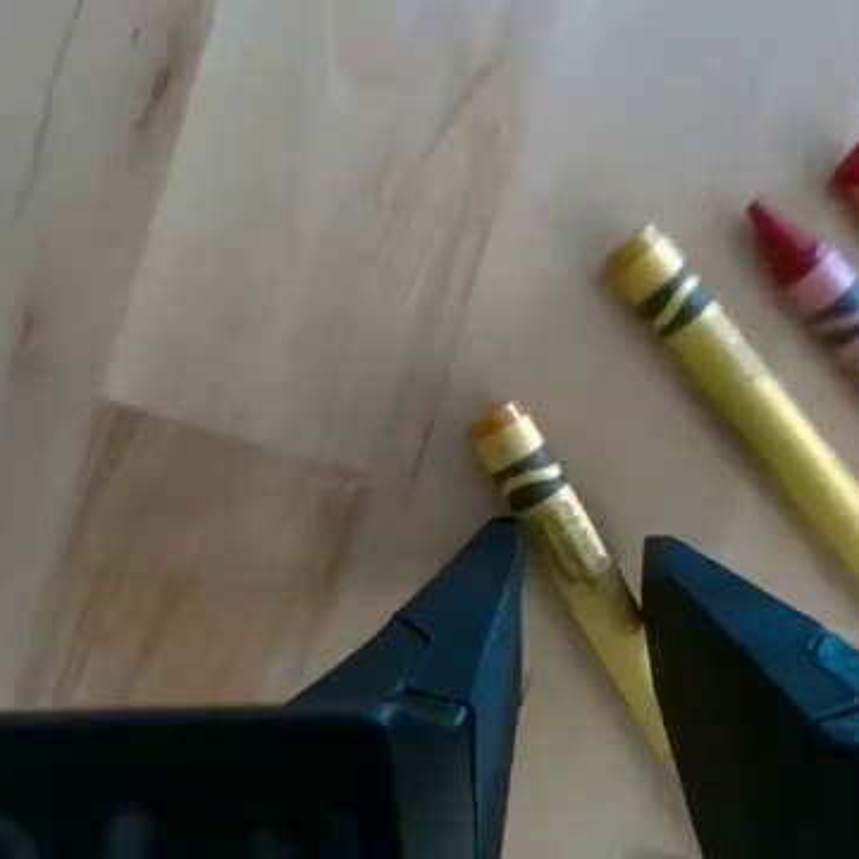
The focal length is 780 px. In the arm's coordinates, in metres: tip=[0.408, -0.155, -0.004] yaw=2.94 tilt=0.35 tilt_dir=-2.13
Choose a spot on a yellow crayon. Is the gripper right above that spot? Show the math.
Yellow crayon: at (559, 530)
Going straight down, the gripper lands at: (594, 558)
Error right in the image ≈ -0.005 m
Error up in the image ≈ 0.004 m
Image right, in the arm's axes = (cos(yaw), sin(yaw)) = (cos(2.94), sin(2.94)) = (-0.980, 0.200)
Image up, in the arm's axes = (-sin(yaw), cos(yaw)) = (-0.200, -0.980)
Move = error right × image right + error up × image up = -0.005 × (-0.980, 0.200) + 0.004 × (-0.200, -0.980) = (0.004, -0.005) m
Target = tip + move = (0.408, -0.155) + (0.004, -0.005) = (0.412, -0.160) m
Length of the move = √(0.004² + (-0.005)²) = 0.006 m
Lined up (within 0.02 m)? 0.006 < 0.02, so yes
